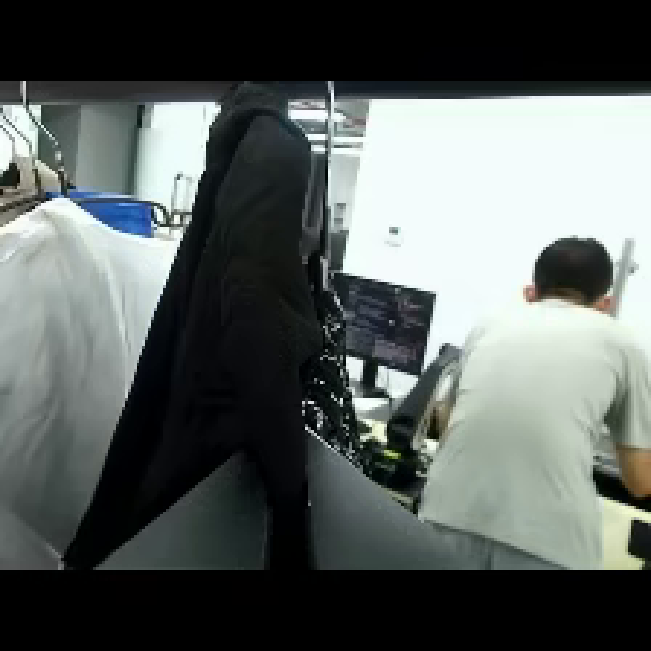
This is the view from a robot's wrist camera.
1. Not the pixel distance, the real one: how far is pixel <600, 364> from pixel <608, 393> in cm? Leave out the unit.
6
2. Checking: how far is pixel <576, 469> from pixel <573, 390> in cm? Leave out the unit.
16
3. Less than 70cm from the camera: is that where pixel <597, 335> is? Reply YES or NO.
NO
4. How far back from the lens is pixel <591, 280> in cm? Leave out the unit.
149
5. Find the distance between pixel <576, 469> and the camera. [cm] Leave out the unit.
136
